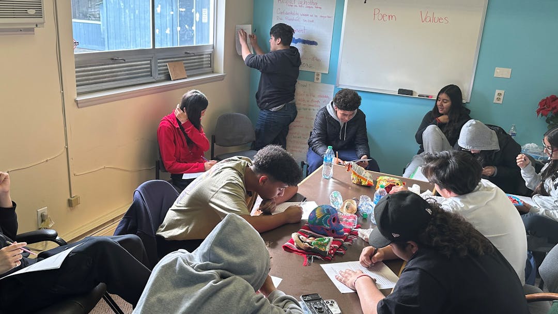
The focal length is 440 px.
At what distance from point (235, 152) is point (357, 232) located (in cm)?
216

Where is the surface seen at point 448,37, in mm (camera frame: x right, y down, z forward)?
(1576, -1109, 4074)

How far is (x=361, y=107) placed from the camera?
4.53 metres

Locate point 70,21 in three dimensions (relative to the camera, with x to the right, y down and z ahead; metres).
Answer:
(-1.29, -0.84, 2.71)

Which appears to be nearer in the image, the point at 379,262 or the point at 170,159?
the point at 379,262

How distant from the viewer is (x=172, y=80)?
12.4 ft

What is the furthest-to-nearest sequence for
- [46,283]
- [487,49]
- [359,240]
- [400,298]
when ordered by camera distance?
[487,49] > [359,240] > [46,283] > [400,298]

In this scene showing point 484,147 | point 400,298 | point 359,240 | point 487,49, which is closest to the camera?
point 400,298

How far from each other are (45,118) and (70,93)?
237 millimetres

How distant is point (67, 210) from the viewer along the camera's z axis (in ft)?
9.57

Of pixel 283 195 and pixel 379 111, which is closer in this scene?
pixel 283 195

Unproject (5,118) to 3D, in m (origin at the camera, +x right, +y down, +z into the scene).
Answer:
(-1.50, -0.21, 2.40)

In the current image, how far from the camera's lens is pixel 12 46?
93.3 inches

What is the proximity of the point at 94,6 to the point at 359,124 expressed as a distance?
238 centimetres

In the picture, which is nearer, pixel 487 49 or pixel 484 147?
pixel 484 147

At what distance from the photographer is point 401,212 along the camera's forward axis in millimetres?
1468

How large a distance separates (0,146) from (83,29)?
1.01 meters

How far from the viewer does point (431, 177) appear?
7.03 ft

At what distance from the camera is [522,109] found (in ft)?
13.2

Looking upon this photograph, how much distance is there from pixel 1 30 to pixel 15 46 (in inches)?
5.0

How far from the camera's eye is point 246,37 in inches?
179

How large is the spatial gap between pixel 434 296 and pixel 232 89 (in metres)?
3.64

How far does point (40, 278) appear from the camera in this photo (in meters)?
1.69
